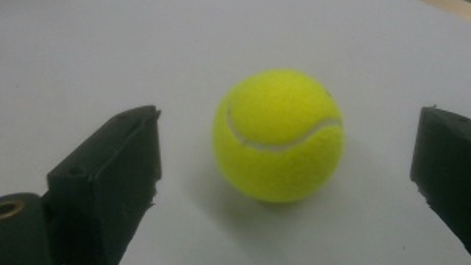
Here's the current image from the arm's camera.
Could you tell me whether the tennis ball would fit into a gap 3 cm wide? (Y/N)
N

